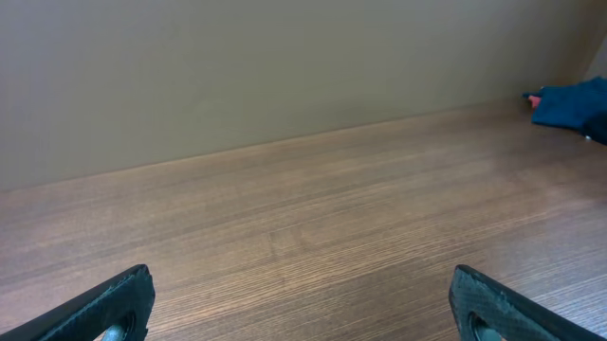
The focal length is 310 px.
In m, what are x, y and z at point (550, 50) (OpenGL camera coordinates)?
(0.591, 0.292, -0.734)

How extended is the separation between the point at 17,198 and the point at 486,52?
0.944 metres

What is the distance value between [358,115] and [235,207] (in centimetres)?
35.2

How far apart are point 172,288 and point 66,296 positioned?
0.111 meters

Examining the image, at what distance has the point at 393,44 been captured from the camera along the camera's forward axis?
60.5 centimetres

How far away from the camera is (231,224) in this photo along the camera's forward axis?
0.409 m

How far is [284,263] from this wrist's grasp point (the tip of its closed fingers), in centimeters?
25.6

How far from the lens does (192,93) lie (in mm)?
535

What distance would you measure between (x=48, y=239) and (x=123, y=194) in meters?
0.112

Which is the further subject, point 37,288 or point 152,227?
point 152,227

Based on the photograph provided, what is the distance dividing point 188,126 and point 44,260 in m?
0.290

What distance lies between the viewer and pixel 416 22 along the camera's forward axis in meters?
0.596

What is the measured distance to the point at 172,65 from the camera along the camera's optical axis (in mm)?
504

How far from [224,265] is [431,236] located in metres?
0.242

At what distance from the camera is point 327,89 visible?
24.03 inches

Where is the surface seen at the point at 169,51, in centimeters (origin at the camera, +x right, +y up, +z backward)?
(-21.9, 19.3, -49.2)

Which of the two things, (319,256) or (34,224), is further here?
(34,224)

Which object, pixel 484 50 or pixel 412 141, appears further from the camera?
pixel 484 50

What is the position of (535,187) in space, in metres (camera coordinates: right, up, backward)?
(0.331, -0.023, -0.439)

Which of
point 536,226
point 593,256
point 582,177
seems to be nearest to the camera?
point 593,256

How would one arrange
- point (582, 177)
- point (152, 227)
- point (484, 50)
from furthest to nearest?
point (484, 50), point (582, 177), point (152, 227)

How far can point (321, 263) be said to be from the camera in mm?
337

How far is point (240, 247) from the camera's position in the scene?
36.8 cm

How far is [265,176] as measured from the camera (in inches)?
20.22

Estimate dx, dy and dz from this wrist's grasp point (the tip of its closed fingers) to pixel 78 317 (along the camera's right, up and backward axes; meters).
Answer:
(-0.048, 0.002, 0.030)

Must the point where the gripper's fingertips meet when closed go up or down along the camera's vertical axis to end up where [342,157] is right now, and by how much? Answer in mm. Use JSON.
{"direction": "up", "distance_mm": 58}

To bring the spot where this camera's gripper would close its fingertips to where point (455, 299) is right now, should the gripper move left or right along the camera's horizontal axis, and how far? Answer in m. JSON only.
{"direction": "right", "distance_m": 0.046}
